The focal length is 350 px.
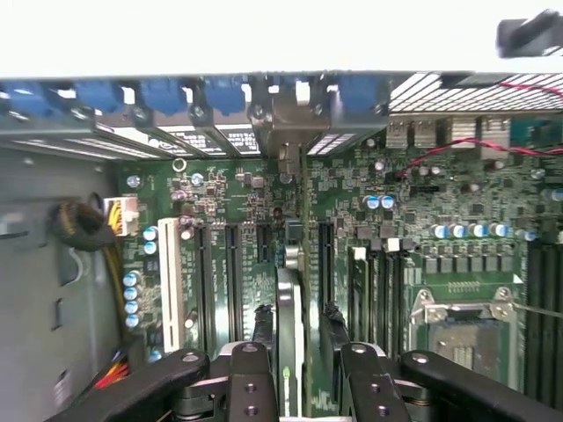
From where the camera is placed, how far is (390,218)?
230 mm

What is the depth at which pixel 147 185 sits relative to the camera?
0.227 metres

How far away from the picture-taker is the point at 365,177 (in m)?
0.230

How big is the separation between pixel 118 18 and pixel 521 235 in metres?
0.261

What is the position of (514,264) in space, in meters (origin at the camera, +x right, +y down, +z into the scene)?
(0.160, 0.034, 0.236)

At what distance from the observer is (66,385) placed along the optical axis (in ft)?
0.586

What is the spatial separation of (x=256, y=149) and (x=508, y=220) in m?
0.178

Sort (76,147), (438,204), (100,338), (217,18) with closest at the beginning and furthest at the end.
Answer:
(217,18), (76,147), (100,338), (438,204)

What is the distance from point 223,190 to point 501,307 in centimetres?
20.5

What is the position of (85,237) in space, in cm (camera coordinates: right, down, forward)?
(-9.7, 1.1, 17.2)

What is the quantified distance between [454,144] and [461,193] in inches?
1.81

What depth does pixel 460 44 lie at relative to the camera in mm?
78

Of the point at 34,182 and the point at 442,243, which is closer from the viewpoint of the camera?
the point at 34,182

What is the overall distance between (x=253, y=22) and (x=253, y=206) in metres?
0.158

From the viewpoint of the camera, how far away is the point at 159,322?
0.231 m

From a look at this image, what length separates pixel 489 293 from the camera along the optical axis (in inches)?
9.30

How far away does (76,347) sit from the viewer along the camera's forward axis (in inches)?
7.38

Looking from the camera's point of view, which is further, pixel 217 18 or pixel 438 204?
pixel 438 204

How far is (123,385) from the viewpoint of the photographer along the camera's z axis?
0.084 m

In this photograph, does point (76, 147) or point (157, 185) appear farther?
point (157, 185)

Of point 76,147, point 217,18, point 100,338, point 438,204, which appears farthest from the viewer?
point 438,204

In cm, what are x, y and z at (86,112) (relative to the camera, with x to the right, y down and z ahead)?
(-6.6, -3.5, 11.7)

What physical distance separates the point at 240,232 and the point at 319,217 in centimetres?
5.3
